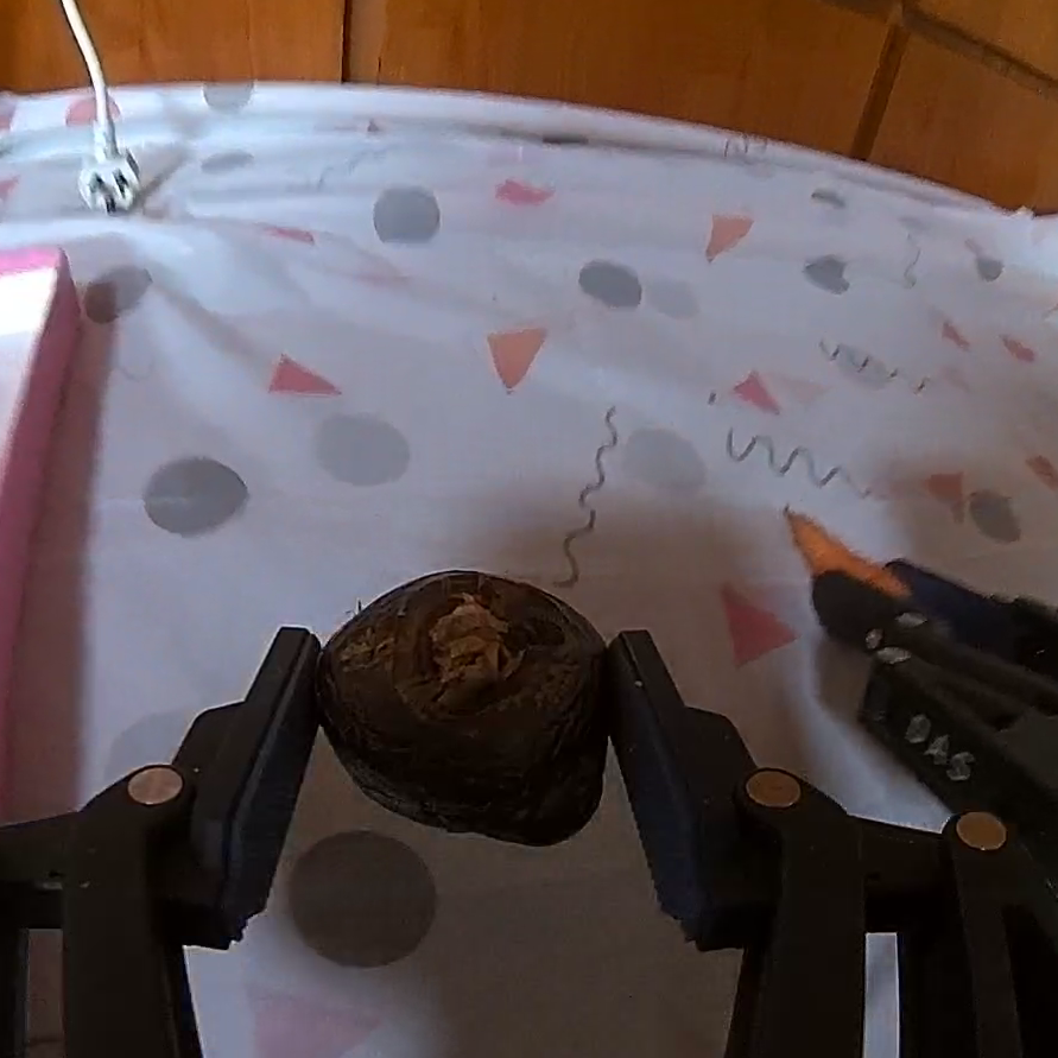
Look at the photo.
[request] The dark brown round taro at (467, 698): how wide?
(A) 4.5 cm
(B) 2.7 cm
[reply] A
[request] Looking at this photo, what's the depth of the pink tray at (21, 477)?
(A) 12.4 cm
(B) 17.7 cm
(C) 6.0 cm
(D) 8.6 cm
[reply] B
